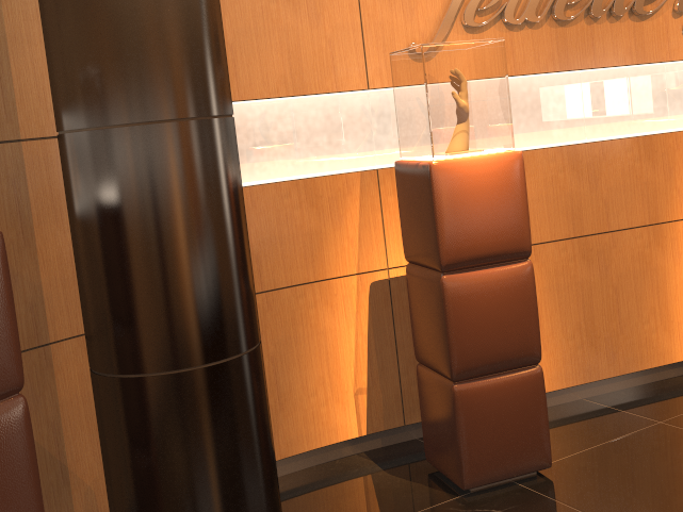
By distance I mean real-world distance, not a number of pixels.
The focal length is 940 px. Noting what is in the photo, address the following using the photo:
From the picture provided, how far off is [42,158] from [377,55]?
1.71m

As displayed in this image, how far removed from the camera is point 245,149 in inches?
177

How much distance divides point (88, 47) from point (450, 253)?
1.73 metres

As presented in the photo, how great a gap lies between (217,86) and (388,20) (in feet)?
5.47

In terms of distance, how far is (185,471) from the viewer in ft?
10.9

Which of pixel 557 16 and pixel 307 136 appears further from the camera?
pixel 557 16

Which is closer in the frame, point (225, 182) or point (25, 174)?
point (225, 182)

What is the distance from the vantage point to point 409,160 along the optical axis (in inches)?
169

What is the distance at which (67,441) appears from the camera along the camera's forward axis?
406cm

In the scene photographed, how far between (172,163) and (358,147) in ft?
5.57

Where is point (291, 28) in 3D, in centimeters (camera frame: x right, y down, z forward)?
(-24, -110, 455)

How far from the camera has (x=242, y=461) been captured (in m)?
3.40

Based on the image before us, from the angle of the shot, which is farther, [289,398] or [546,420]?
[289,398]

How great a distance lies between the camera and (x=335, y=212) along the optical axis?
4.72 metres

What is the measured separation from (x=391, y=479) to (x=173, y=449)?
154 cm

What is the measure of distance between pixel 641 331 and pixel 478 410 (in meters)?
1.64

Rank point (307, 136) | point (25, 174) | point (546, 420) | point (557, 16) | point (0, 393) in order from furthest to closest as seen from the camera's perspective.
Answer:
point (557, 16), point (307, 136), point (546, 420), point (25, 174), point (0, 393)

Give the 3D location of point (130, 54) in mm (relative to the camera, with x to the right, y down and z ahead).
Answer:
(-685, -657, 3112)

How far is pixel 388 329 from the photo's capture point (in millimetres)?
4885

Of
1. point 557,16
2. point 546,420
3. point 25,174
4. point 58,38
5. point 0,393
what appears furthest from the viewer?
point 557,16

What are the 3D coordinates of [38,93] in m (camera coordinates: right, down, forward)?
(-1.22, -0.66, 3.92)

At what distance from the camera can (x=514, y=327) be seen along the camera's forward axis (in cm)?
418

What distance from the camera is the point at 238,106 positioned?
4474 millimetres
